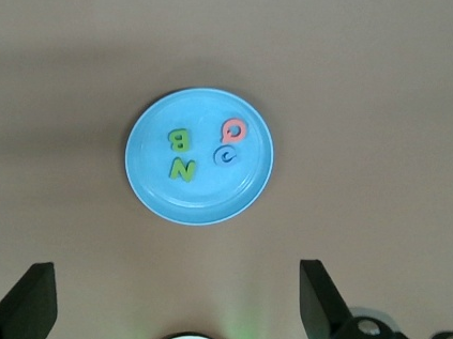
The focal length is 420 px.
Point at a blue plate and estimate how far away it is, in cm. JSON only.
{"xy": [198, 202], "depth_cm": 59.2}
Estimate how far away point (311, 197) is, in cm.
61.3
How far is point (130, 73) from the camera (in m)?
0.532
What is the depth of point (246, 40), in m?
0.533
